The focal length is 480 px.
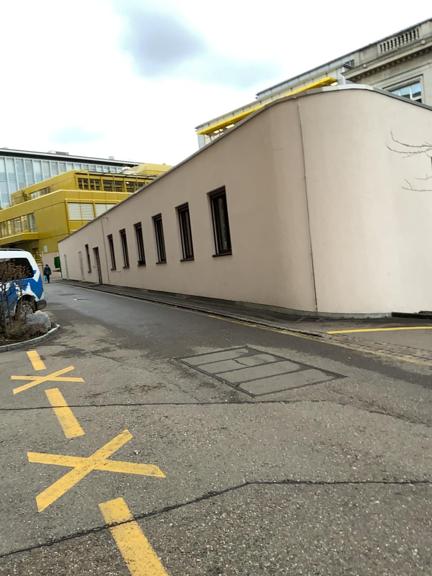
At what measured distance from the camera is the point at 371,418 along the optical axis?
12.7 feet

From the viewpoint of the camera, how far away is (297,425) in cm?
385

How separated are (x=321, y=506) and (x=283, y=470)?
477 mm

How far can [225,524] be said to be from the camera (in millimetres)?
2520

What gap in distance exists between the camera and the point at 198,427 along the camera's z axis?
393 cm

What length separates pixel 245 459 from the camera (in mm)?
3295

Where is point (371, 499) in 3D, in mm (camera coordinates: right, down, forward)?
(879, 1225, 2688)

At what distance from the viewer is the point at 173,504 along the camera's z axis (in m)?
2.75

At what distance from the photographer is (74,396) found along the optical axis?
495 centimetres

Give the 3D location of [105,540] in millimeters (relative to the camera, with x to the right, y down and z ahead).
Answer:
(-567, 1341, 2480)

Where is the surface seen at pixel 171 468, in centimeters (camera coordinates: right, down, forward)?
(-30, 126, 322)

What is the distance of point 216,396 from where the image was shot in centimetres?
474

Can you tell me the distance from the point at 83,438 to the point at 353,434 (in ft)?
6.88

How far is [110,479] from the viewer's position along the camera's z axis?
303 centimetres
